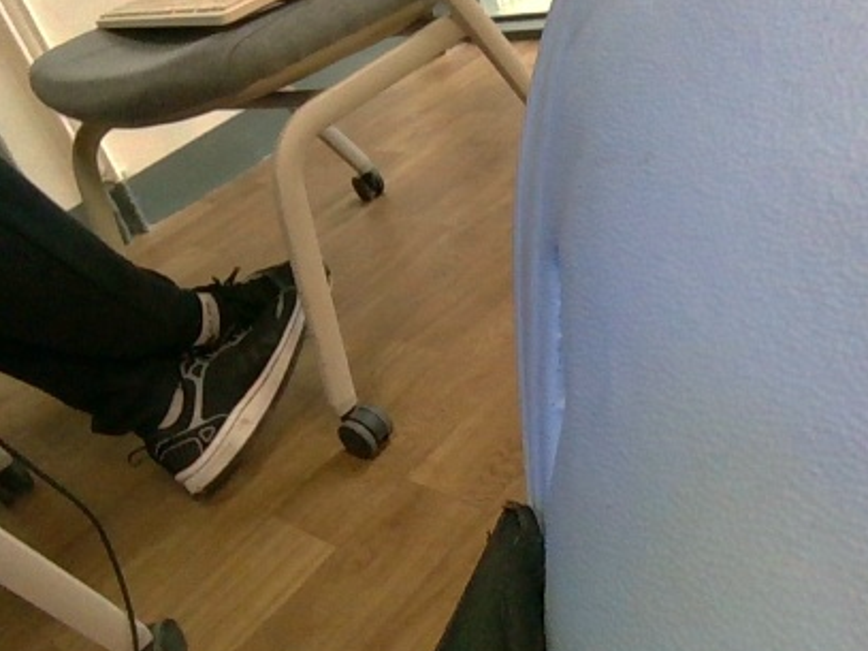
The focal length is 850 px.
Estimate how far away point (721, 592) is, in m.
0.064
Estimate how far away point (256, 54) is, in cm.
81.3
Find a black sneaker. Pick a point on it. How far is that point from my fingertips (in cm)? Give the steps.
Where the fingertips would meet: at (549, 529), depth ≈ 10.2 cm
Black sneaker: at (235, 378), depth ≈ 92.2 cm
Forward = object depth - fingertip depth = 92.2 - 10.2 = 82.0 cm
Right of the fingertips ≈ -26.8 cm
Down from the fingertips ≈ 1.0 cm
Distance = √(forward² + right² + down²) = √(82.0² + (-26.8)² + 1.0²) = 86.3 cm
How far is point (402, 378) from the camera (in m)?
1.050
